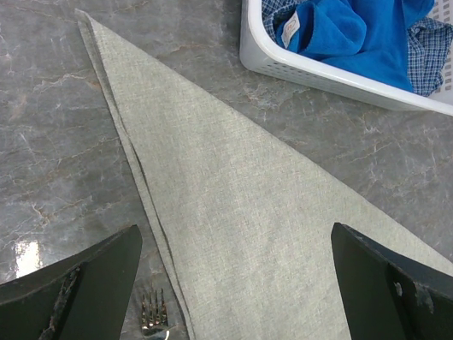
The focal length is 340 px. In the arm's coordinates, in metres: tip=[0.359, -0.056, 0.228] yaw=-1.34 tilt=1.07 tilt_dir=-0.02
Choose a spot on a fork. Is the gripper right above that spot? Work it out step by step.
Fork: at (155, 328)
Going straight down, the gripper lands at: (150, 235)
Error right in the picture ≈ 0.008 m
Error up in the picture ≈ -0.093 m
Picture right, in the arm's axes = (cos(yaw), sin(yaw)) = (cos(-1.34), sin(-1.34)) = (0.229, -0.973)
Picture up, in the arm's axes = (-sin(yaw), cos(yaw)) = (0.973, 0.229)
Move = error right × picture right + error up × picture up = 0.008 × (0.229, -0.973) + (-0.093) × (0.973, 0.229) = (-0.089, -0.029) m
Target = tip + move = (0.359, -0.056) + (-0.089, -0.029) = (0.270, -0.085) m
Distance to move = √((-0.089)² + (-0.029)²) = 0.094 m
Lined up (within 0.02 m)? 0.094 ≥ 0.02, so no
